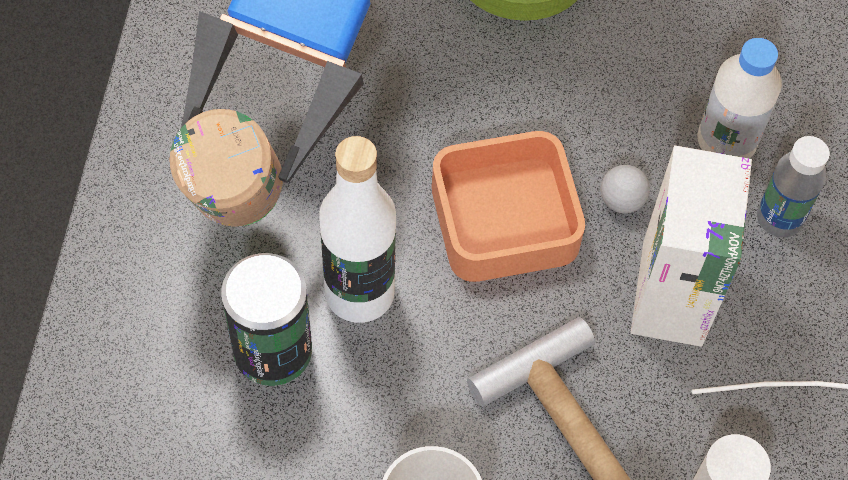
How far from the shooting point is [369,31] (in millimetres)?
1481

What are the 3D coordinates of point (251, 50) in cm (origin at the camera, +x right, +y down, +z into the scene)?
(-16.1, -17.7, 146.7)

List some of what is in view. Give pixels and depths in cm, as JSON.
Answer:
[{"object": "hammer", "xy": [552, 393], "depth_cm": 128.9}, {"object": "bottle", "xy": [794, 188], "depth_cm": 131.9}]

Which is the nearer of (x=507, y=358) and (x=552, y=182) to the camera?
(x=507, y=358)

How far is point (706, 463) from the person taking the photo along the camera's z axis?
121.8 centimetres

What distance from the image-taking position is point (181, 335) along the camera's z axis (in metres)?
1.332

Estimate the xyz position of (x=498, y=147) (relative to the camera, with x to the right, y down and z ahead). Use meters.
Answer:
(0.066, -0.081, 1.386)

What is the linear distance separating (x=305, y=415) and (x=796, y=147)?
463 millimetres

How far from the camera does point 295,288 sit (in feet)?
4.001

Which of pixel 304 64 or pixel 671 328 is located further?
pixel 304 64

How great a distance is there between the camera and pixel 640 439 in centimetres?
129.9

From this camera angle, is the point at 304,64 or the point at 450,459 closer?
the point at 450,459

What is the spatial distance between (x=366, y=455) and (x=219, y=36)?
1.181 ft

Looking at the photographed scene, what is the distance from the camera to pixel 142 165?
1.407 m

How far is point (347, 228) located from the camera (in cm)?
120.6

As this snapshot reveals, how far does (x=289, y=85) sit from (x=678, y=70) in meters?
0.362

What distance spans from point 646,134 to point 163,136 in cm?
43.9

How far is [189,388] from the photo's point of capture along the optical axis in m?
1.310
